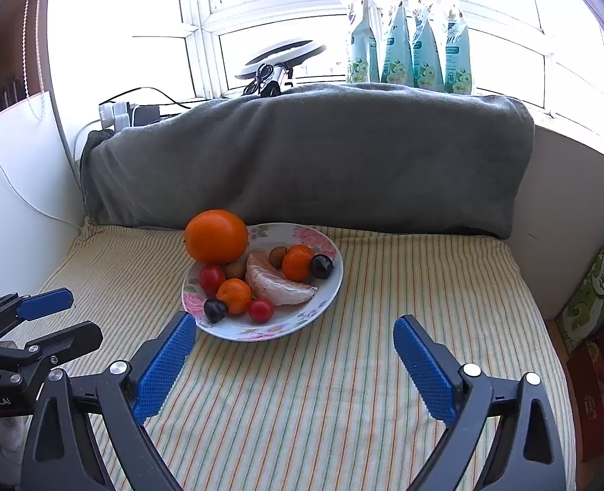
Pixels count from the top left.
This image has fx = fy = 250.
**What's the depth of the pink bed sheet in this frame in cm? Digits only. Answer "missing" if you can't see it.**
missing

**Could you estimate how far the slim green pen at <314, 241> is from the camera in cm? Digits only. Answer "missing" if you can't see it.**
missing

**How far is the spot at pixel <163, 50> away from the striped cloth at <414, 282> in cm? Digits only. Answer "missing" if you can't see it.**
110.0

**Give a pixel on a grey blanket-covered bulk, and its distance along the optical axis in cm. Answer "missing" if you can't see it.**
<312, 158>, 28.5 cm

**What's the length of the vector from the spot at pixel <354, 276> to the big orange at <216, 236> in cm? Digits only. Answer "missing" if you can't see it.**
15.7

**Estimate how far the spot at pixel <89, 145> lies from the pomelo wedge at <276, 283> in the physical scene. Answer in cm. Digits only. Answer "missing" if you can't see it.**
46.3

